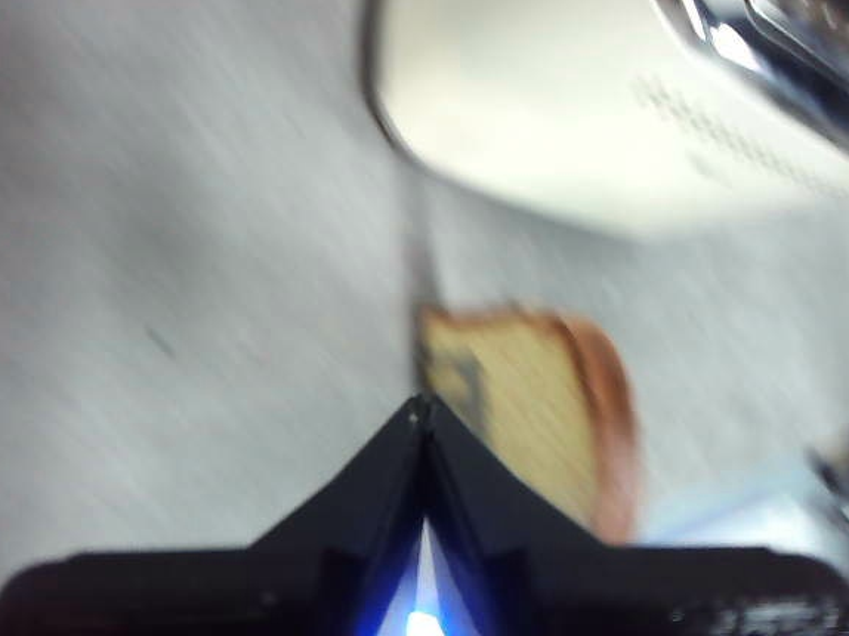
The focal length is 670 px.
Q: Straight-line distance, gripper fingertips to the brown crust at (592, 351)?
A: 0.161 m
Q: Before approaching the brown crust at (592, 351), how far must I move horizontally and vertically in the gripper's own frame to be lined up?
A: 0.070 m right; 0.052 m down
